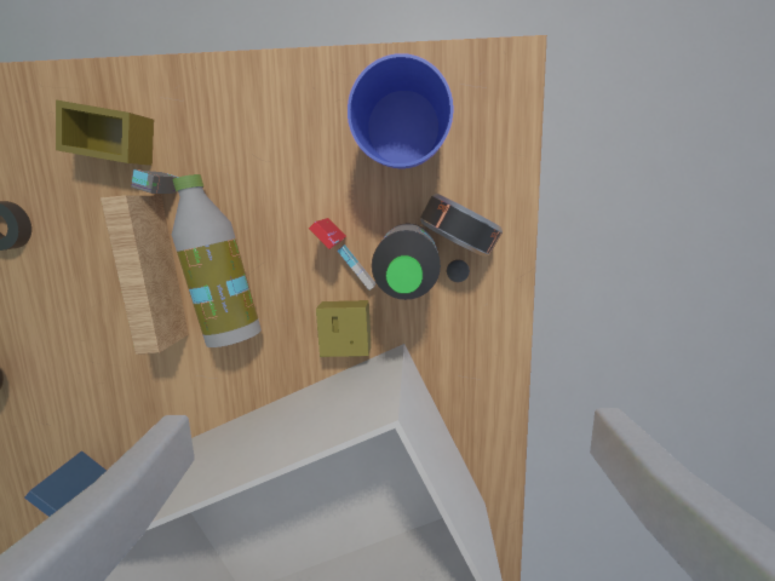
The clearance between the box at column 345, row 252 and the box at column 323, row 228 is 0.5 centimeters.
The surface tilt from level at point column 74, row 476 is 90°.
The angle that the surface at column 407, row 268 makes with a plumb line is 89°.
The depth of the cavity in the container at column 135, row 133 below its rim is 3.8 centimeters.
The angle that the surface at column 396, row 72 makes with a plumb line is 2°.
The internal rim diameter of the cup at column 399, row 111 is 8.9 centimeters.
